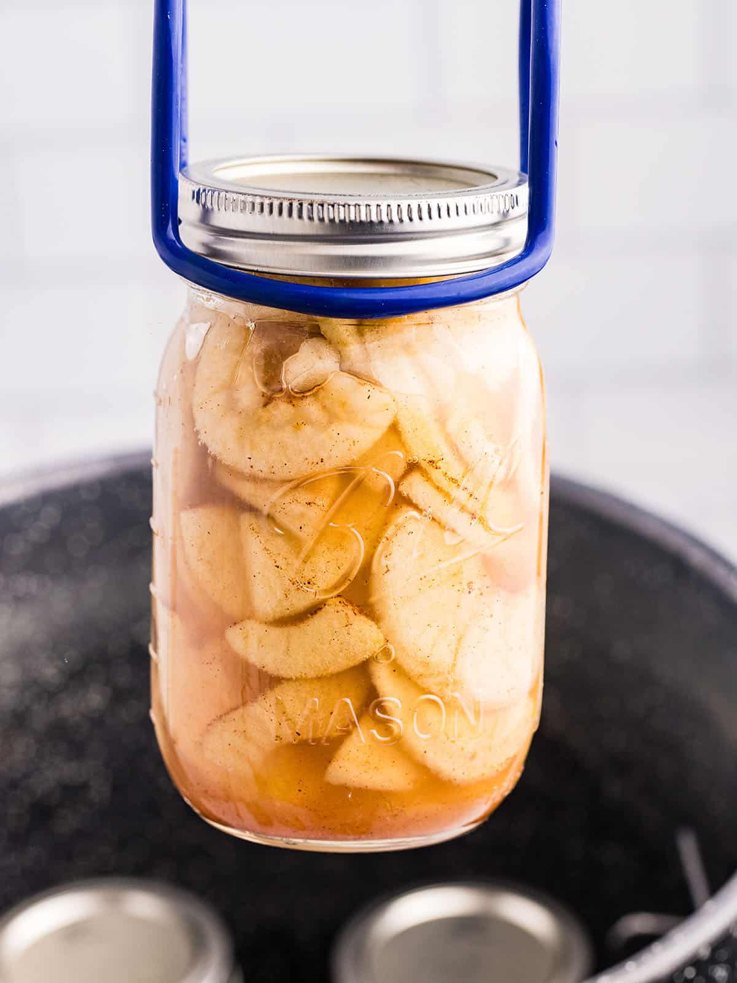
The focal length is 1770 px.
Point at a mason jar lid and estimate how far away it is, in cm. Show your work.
Position in the image: (353, 216)
Edge pixels: (179, 211), (524, 219)
Span in the image = √((524 - 179)² + (219 - 211)²) = 345 px
True span ≈ 7.1 cm
Distance from the camera = focal length · true span / span in the image = 1770 · 7.1 / 345 = 36.4 cm
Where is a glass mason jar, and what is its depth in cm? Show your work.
Position in the image: (348, 544)
Edge pixels: (348, 170), (348, 848)
Span in the image = 848 - 170 = 678 px
True span ≈ 14.3 cm
Distance from the camera = focal length · true span / span in the image = 1770 · 14.3 / 678 = 37.3 cm
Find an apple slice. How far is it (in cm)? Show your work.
Position in the image: (277, 409)
Edge pixels: (196, 373), (376, 440)
Span in the image = √((376 - 196)² + (440 - 373)²) = 192 px
True span ≈ 3.9 cm
Distance from the camera = focal length · true span / span in the image = 1770 · 3.9 / 192 = 36.0 cm
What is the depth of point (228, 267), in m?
0.37
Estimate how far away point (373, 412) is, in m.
0.36
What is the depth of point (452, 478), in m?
0.37
